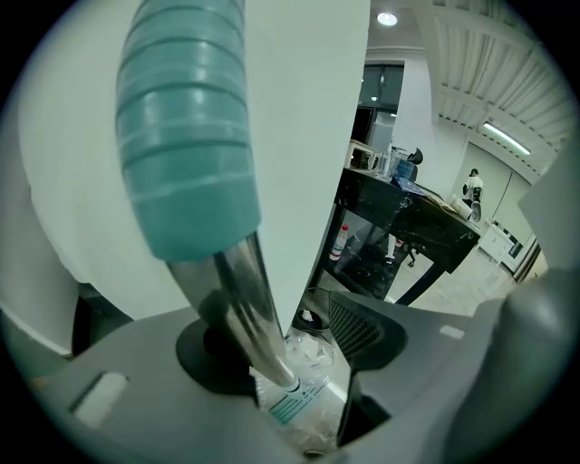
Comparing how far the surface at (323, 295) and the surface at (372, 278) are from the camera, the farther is the surface at (323, 295).
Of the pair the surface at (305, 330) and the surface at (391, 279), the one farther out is the surface at (391, 279).
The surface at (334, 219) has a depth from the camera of 60.2 cm.
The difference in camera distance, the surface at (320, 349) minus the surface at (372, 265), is -32.3 cm.
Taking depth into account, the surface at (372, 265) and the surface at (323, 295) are 37.6 cm apart.
